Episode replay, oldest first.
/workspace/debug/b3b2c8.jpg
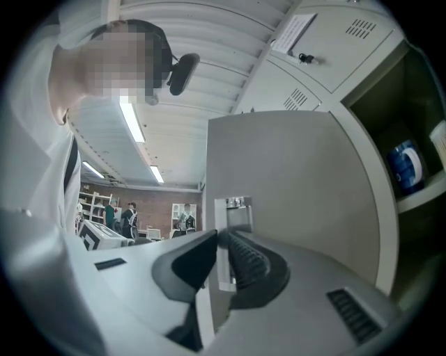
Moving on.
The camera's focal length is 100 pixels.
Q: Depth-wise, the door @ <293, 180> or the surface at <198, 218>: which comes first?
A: Looks like the door @ <293, 180>.
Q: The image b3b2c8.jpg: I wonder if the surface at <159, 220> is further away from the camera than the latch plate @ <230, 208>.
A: yep
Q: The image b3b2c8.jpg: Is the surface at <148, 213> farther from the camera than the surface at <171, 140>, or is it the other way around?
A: The surface at <148, 213> lies farther out.
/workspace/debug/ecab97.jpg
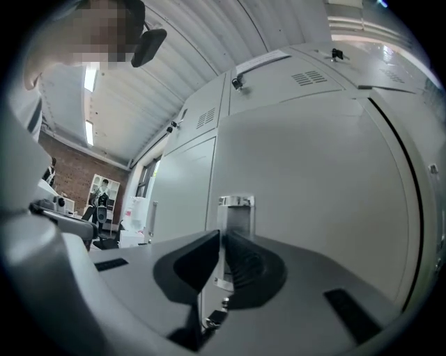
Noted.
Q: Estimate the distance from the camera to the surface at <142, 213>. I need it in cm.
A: Approximately 107 cm.
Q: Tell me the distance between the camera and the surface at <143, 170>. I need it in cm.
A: 308 cm.
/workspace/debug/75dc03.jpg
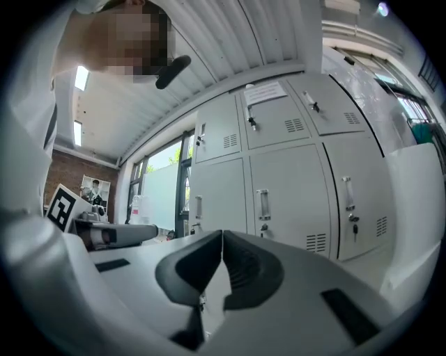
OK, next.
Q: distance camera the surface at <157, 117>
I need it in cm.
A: I'd estimate 177 cm.
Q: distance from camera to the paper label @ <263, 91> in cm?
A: Approximately 46 cm.
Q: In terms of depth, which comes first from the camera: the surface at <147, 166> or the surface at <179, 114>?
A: It looks like the surface at <179, 114> is nearer.
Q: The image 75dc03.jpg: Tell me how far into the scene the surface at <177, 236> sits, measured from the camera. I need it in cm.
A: Maybe 140 cm.
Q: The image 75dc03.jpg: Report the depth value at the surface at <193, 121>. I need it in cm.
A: Estimated at 168 cm.
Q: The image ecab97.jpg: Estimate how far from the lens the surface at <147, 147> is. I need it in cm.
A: Looks like 237 cm.
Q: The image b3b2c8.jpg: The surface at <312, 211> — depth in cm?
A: 10 cm or so.
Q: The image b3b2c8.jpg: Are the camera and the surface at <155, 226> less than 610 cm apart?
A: yep
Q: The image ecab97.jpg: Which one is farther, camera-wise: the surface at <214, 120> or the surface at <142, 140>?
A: Probably the surface at <142, 140>.
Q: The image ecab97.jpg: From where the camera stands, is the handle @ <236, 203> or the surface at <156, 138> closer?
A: Should be the handle @ <236, 203>.
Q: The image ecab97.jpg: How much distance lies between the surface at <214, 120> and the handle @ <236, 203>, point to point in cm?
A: Close to 23 cm.
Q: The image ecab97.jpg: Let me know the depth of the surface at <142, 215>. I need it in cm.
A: 107 cm or so.
